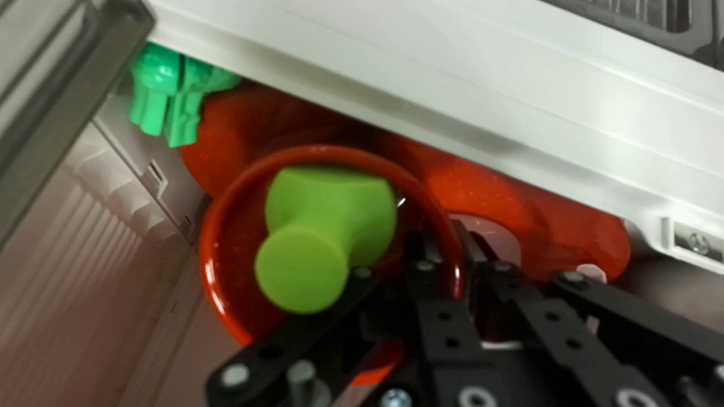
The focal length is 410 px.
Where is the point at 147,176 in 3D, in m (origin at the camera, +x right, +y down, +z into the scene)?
(-0.126, -0.017, 0.242)

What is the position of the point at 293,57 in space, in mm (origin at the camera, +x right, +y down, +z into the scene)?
(-21, -44, 123)

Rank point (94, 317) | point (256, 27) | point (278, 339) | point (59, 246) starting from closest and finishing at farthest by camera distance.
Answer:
point (278, 339), point (256, 27), point (59, 246), point (94, 317)

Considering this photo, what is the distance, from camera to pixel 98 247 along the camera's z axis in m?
0.232

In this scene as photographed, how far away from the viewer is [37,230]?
0.582 ft

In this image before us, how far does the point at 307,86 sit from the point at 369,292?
66 millimetres

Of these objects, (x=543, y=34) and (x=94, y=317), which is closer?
(x=543, y=34)

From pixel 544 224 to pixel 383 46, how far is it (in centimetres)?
12.9

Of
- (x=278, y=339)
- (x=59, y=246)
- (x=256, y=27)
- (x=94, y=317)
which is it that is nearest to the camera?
(x=278, y=339)

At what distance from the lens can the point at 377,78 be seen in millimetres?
124

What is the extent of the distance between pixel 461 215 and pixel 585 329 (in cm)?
15.1

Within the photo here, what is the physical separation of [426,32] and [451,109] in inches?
1.07

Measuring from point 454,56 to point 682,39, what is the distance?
0.302 feet

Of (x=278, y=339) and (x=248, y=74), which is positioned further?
(x=248, y=74)

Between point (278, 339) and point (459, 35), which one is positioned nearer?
point (278, 339)

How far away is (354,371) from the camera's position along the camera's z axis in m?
0.115

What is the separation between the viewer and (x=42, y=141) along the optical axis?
0.102m

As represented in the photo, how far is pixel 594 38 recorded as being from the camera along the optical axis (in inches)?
5.55

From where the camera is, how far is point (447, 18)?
0.134m

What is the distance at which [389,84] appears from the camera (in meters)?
0.125

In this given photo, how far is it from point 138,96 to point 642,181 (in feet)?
0.600

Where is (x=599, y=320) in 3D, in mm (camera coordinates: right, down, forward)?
(64, 31, 113)

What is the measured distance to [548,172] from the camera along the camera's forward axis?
13.1cm
